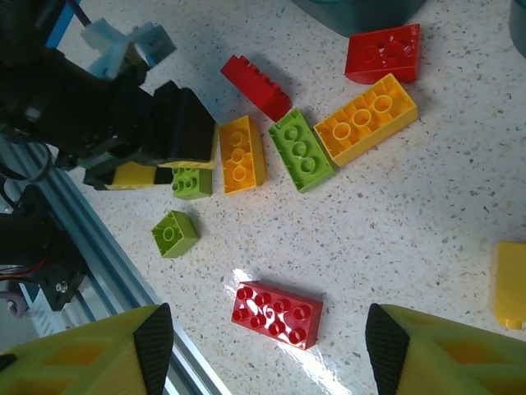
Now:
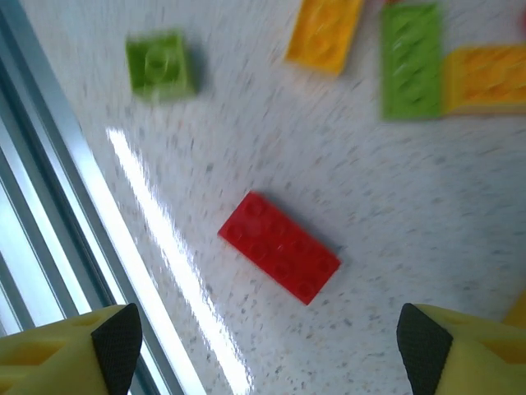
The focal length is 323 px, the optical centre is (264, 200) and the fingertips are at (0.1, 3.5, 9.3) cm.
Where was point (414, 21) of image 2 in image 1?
[291, 124]
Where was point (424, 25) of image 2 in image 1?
[298, 122]
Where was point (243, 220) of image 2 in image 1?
[241, 304]
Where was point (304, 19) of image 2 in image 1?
[226, 165]
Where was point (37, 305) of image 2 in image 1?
out of view
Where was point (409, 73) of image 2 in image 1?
[302, 155]
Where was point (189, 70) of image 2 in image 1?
[190, 227]
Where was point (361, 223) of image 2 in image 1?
[328, 269]
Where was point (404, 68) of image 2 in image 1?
[298, 154]
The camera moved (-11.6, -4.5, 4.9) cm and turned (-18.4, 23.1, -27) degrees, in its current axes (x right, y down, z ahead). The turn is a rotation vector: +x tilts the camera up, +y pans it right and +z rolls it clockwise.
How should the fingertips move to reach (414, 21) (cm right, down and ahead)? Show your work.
Match in image 1: (291, 124)
Lens distortion: small
With the camera's turn undone = (291, 124) rotated by (18.4, -23.1, 27) degrees = (221, -8)
Shift in x = 221 - 414 = -193 px
Pixels from centre = 221 - 264 = -43 px
Depth = (focal length * move right - pixels from centre * move ahead) / shift = (323 * (-11.6) - (-43) * 4.9) / (-193) = (-3746.8 - (-210.7)) / (-193) = -3536.1 / (-193) = 18.3 cm
Right of the camera: about 8.6 cm
Down from the camera: about -10.3 cm
Offset = (right, down, depth) - fingertips = (8.6, -10.3, 18.3) - (0.1, 3.5, 9.3) = (8.5, -13.8, 9.0) cm
Between the fingers? no
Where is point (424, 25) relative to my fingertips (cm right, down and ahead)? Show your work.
Match in image 1: (298, 122)
Lens distortion: small
With the camera's turn undone = (298, 122) rotated by (18.4, -23.1, 27) degrees = (229, -5)
Shift in x = 229 - 424 = -195 px
Pixels from centre = 229 - 264 = -35 px
Depth = (focal length * move right - pixels from centre * move ahead) / shift = (323 * (-11.6) - (-35) * 4.9) / (-195) = (-3746.8 - (-171.5)) / (-195) = -3575.3 / (-195) = 18.3 cm
Right of the camera: about 9.2 cm
Down from the camera: about -10.0 cm
Offset = (right, down, depth) - fingertips = (9.2, -10.0, 18.3) - (0.1, 3.5, 9.3) = (9.1, -13.5, 9.0) cm
Between the fingers? no
